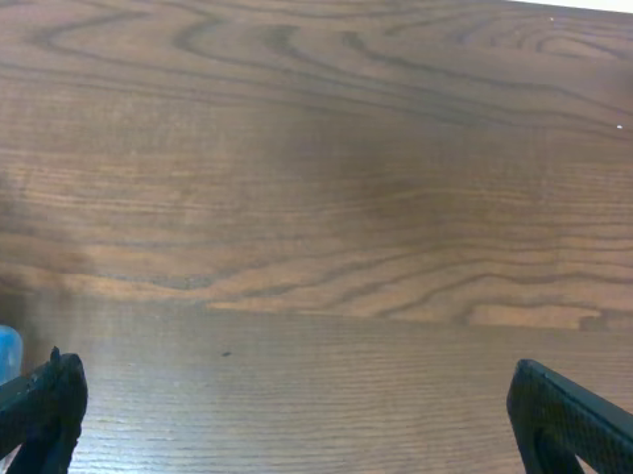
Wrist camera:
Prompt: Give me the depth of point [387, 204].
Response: Roughly 0.392 m

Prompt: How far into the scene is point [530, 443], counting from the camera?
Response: Roughly 0.089 m

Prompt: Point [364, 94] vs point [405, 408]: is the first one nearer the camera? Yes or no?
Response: No

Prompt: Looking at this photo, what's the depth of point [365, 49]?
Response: Roughly 0.435 m

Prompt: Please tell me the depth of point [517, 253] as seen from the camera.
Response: Roughly 0.394 m

